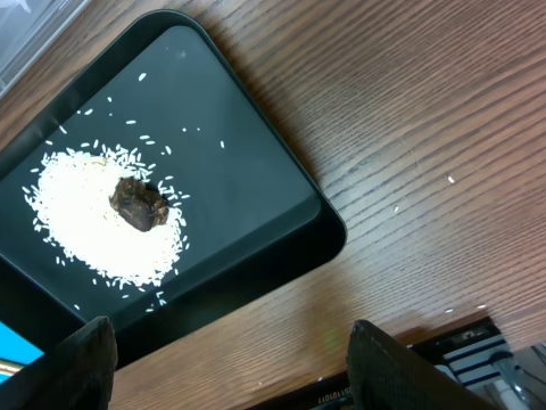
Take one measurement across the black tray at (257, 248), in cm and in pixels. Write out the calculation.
Real size ≈ 19.8 cm
Edge pixels: (36, 118), (221, 315)
Size in pixels = sqrt((221 - 36)^2 + (315 - 118)^2) = 270 px
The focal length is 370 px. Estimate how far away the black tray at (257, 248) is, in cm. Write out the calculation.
Distance from the camera = focal length * real size / size in pixels = 370 * 19.8 / 270 = 27.1 cm
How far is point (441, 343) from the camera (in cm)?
33.2
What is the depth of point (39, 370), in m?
0.065
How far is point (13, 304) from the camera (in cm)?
30.9
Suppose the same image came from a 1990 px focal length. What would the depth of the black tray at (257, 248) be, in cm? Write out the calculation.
Distance from the camera = focal length * real size / size in pixels = 1990 * 19.8 / 270 = 145.9 cm
